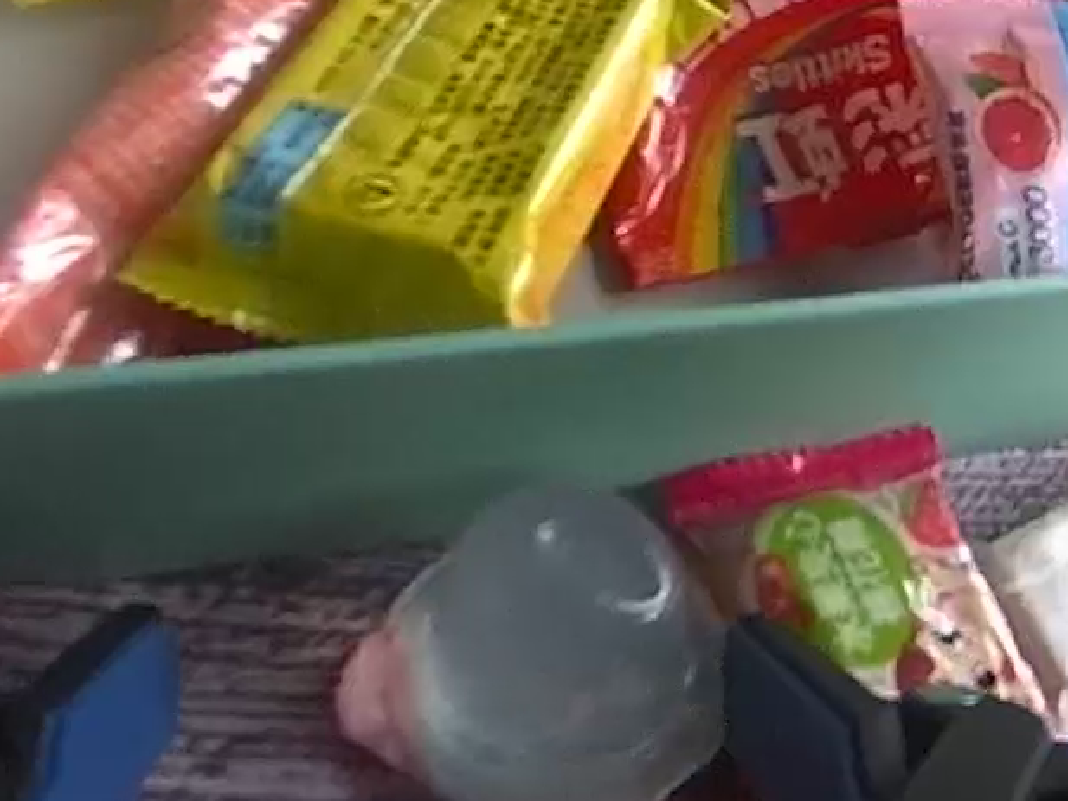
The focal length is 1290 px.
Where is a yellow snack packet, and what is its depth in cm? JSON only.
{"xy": [428, 158], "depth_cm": 18.2}
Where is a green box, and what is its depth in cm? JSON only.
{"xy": [177, 462], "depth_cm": 15.0}
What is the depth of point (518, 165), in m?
0.178
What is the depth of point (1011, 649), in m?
0.165
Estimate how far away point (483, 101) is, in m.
0.188
